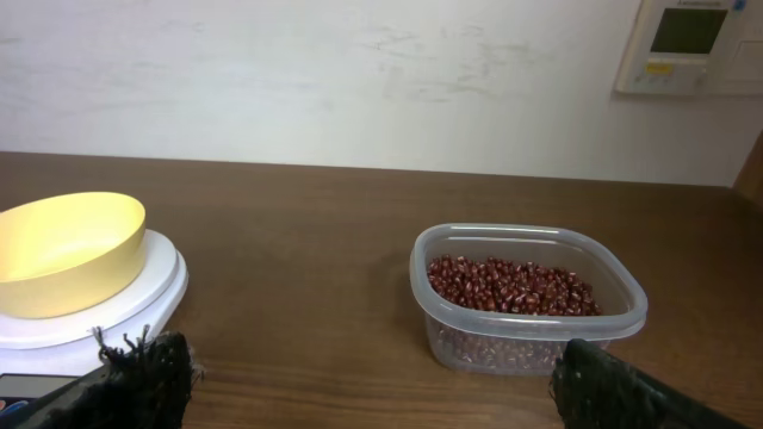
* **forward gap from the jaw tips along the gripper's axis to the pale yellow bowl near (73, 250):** 0.216 metres
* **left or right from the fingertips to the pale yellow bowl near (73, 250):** Left
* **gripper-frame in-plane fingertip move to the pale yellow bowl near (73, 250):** Left 0.267 metres / down 0.096 metres
